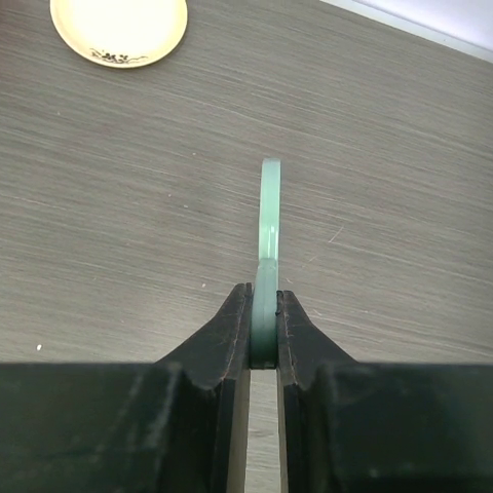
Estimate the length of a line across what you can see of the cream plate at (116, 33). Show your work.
Actual size ≈ 13.6 cm
Edge pixels: (60, 34), (183, 34)
Size in the image = 183 - 60 = 123 px
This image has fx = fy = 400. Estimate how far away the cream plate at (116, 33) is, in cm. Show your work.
Distance from the camera = focal length * actual size / size in the image = 400 * 13.6 / 123 = 44.2 cm
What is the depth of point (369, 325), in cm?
46.7
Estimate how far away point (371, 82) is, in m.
0.529
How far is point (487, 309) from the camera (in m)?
0.500
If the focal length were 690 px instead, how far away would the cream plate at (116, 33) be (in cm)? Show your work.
Distance from the camera = focal length * actual size / size in the image = 690 * 13.6 / 123 = 76.3 cm
